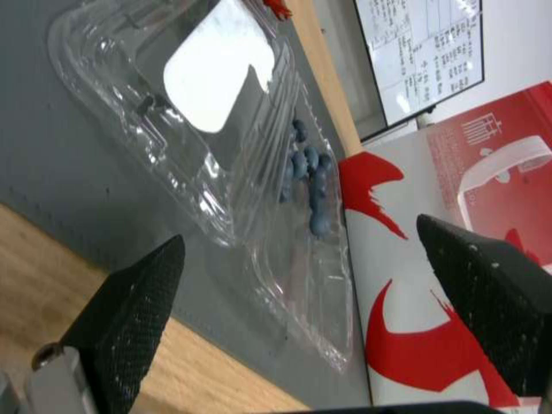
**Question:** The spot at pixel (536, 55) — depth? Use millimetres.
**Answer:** ~2510 mm

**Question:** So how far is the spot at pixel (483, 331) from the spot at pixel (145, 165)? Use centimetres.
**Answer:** ~13.7 cm

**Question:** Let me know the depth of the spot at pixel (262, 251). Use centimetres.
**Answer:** ~20.0 cm

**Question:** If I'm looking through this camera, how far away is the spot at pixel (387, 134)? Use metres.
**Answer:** ~3.069 m

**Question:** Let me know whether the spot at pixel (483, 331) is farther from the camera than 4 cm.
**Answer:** yep

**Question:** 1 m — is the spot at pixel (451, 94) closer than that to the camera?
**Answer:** nope

